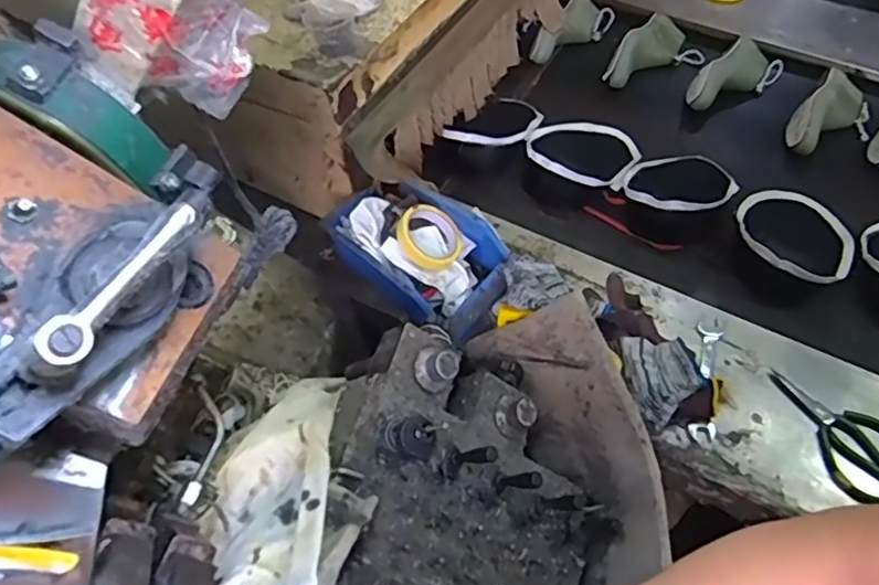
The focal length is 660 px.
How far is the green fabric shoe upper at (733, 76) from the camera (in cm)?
129.6
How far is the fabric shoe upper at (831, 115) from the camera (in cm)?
123.5
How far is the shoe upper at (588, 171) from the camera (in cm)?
115.2
